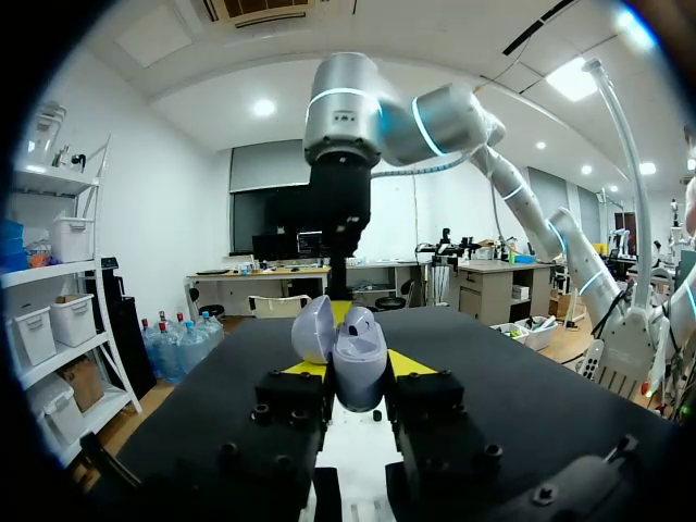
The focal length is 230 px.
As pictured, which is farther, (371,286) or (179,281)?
(371,286)

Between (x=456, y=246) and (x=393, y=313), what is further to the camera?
(x=456, y=246)

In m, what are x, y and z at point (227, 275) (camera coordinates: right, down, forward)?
(-1.342, 0.103, 2.083)

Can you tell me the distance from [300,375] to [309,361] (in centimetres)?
1.6

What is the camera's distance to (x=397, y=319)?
638 millimetres

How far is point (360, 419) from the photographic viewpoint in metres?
0.238

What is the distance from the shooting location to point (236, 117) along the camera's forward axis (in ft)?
6.192

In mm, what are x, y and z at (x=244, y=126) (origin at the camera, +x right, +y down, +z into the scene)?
(-1364, -1660, 2116)

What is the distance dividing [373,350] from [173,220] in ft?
8.797

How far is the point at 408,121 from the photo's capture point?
10.24 inches

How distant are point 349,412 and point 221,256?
3107 millimetres

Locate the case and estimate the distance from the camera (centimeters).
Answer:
(352,352), 10.0 centimeters

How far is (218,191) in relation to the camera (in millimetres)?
2686

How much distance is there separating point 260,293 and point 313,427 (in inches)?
116.45

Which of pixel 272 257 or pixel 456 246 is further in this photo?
pixel 272 257

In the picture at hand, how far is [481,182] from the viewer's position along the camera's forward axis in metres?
2.908

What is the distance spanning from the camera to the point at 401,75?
1.483 meters

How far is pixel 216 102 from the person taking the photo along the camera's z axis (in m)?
1.502
